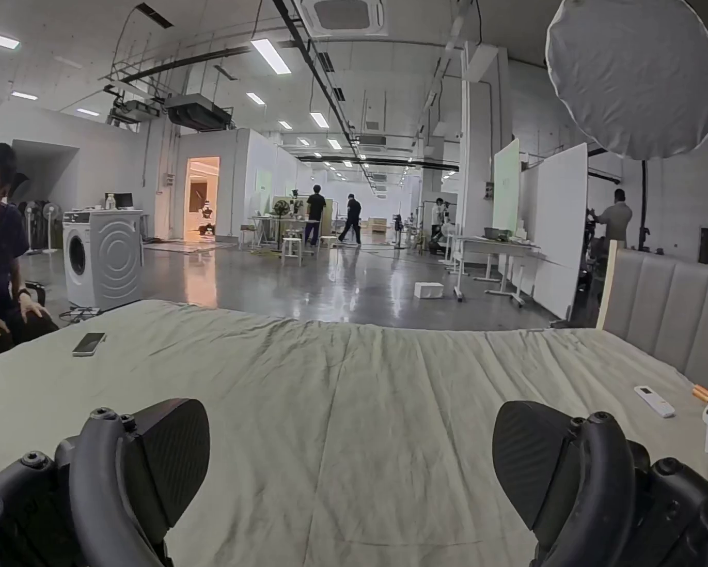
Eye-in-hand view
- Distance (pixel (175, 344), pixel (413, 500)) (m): 0.700
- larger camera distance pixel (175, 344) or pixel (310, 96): pixel (310, 96)
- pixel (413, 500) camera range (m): 0.331
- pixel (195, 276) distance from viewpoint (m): 3.748
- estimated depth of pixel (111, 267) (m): 1.886
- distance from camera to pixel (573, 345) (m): 0.831
